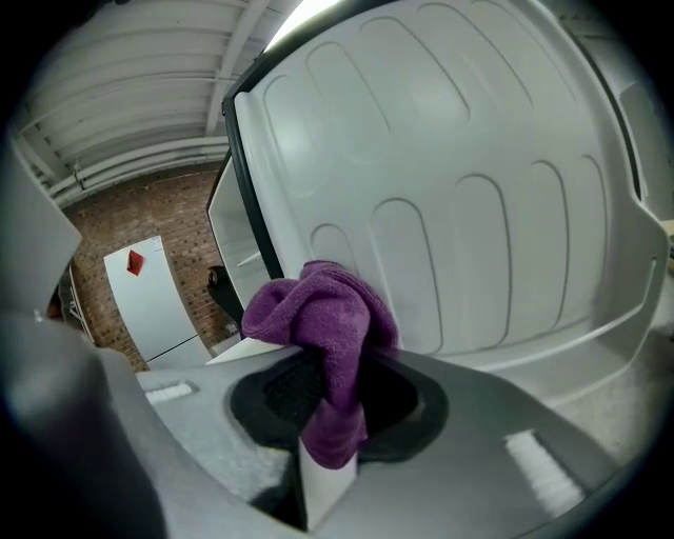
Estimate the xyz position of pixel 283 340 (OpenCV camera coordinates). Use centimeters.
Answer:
(-3.6, 4.6, 9.1)

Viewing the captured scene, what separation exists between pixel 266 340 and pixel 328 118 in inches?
6.66

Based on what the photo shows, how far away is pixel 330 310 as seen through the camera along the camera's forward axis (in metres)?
0.091

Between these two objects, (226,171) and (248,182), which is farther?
(226,171)

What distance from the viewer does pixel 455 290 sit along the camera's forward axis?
0.340ft

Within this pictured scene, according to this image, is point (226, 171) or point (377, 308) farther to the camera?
point (226, 171)

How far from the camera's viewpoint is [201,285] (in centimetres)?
136.9

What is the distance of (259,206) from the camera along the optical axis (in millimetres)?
139

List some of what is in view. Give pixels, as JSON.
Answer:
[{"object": "brick wall", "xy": [170, 205]}]

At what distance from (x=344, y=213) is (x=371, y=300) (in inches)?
2.76

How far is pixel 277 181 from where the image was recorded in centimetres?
13.1

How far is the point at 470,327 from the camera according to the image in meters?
0.105

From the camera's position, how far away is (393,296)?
0.127 meters

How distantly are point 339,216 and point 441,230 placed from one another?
0.252 ft

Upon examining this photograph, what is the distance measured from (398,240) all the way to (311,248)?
0.076 m

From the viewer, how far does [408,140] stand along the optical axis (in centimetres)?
8.5

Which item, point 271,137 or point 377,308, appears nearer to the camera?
point 377,308

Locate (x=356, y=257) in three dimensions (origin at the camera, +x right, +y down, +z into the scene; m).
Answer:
(0.012, -0.007, 0.130)
